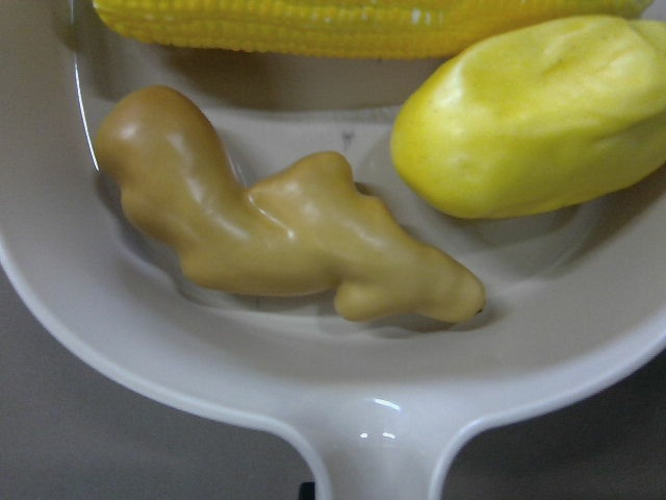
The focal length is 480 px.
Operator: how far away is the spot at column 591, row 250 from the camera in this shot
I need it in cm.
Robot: 17.5 centimeters
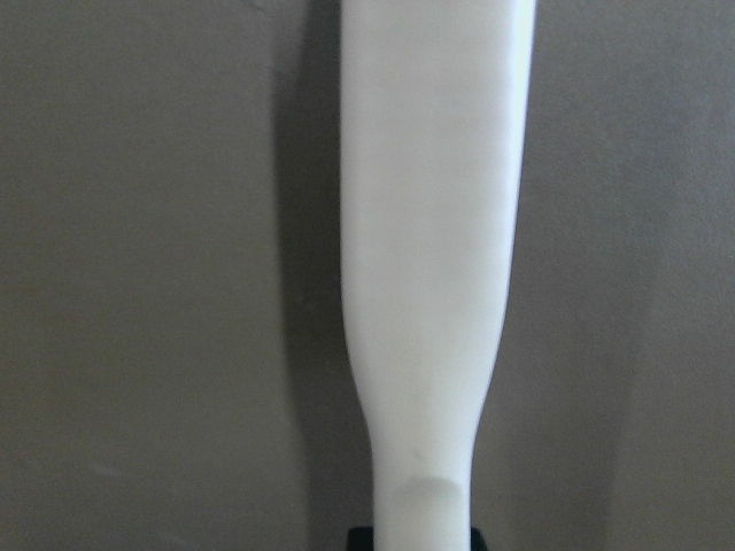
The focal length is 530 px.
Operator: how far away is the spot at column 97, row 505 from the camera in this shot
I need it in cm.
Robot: 17.8 centimeters
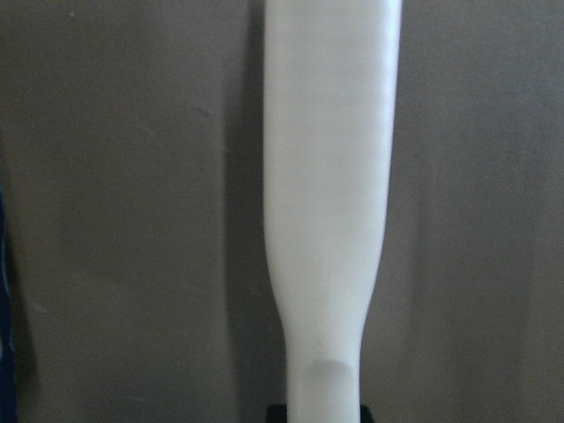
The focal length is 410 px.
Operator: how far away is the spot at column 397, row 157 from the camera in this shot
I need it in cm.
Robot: 20.4 centimeters
